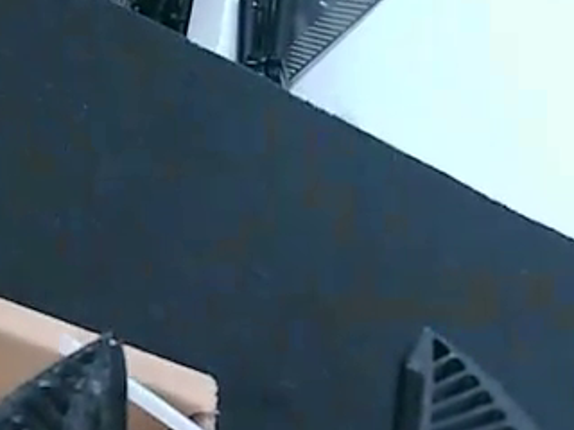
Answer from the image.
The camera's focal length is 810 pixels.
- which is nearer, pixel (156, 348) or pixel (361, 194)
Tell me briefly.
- Pixel (156, 348), it seems.
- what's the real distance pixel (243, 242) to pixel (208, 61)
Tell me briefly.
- approx 5.4 cm
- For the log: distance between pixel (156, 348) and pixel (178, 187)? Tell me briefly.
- 4.6 cm or so.
